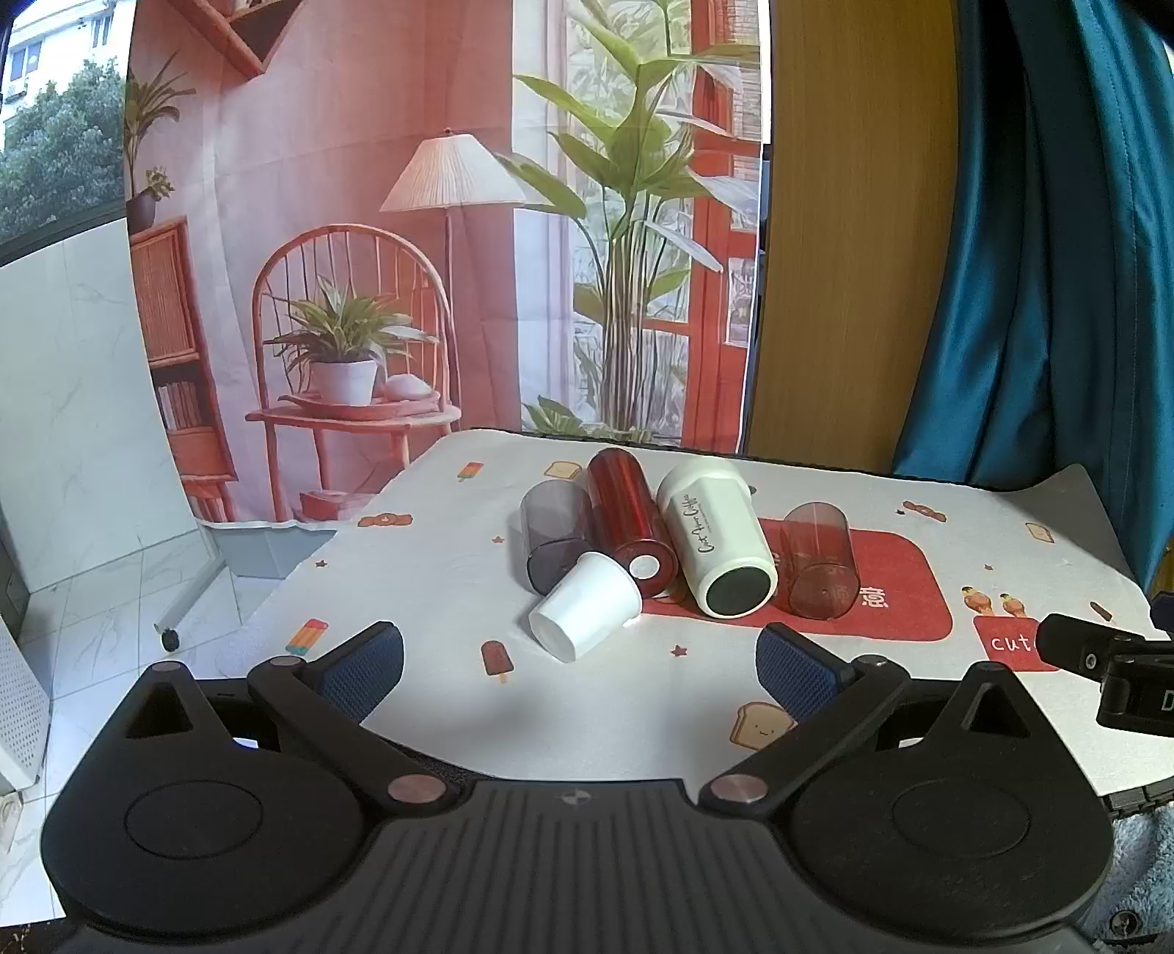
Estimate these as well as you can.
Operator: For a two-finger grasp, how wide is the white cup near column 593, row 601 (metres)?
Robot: 0.054 m
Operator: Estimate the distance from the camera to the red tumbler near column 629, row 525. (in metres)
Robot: 0.475 m
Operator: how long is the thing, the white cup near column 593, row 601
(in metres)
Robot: 0.082 m
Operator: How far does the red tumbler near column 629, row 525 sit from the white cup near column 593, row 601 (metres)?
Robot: 0.102 m
